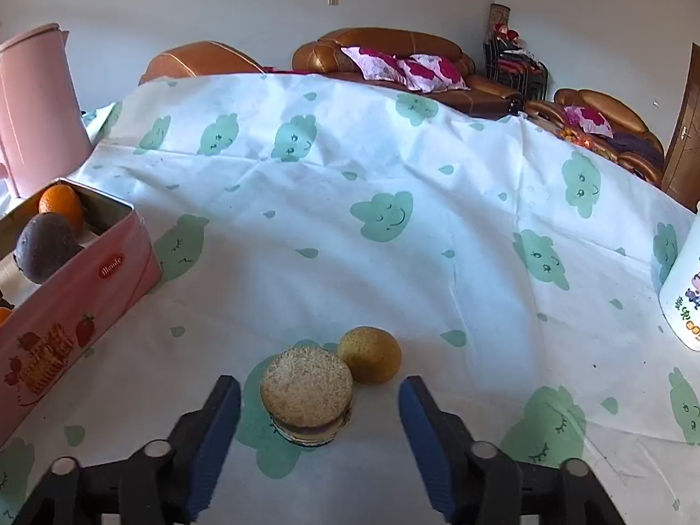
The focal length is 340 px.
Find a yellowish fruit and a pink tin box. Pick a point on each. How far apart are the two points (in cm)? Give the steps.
Yellowish fruit: at (370, 354), depth ≈ 13.2 cm
Pink tin box: at (38, 335), depth ≈ 12.3 cm
Gap across the image ≈ 15.8 cm
Depth gap = 13.2 - 12.3 = 0.9 cm
Distance = √(gap across the image² + depth gap²) = √(15.8² + 0.9²) = 15.8 cm
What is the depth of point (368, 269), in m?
0.196
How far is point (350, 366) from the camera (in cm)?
13.5
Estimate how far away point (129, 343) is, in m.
0.158
